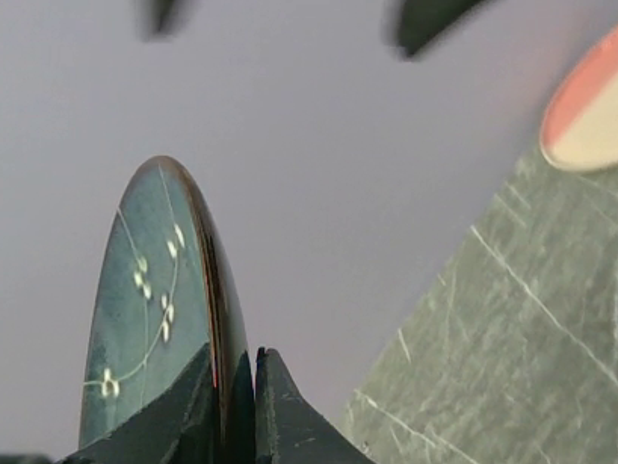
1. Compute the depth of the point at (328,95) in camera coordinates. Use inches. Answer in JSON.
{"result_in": 25.8}
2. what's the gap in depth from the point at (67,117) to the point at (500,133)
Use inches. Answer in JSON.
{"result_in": 5.0}
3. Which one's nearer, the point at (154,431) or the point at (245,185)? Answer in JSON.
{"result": "point at (154,431)"}
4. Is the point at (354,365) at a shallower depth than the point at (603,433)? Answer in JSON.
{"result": false}
